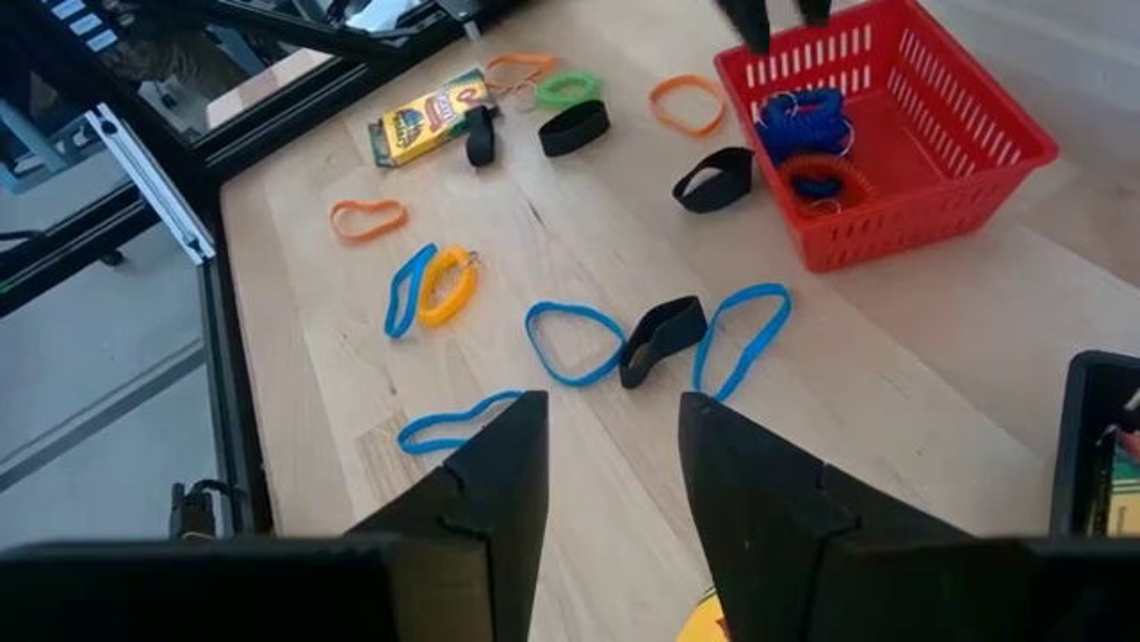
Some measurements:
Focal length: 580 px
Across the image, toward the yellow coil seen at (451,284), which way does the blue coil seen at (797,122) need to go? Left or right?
left
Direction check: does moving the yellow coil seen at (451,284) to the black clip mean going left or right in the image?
right
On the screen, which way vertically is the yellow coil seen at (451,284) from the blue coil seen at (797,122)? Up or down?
down
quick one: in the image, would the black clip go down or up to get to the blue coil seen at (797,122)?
up
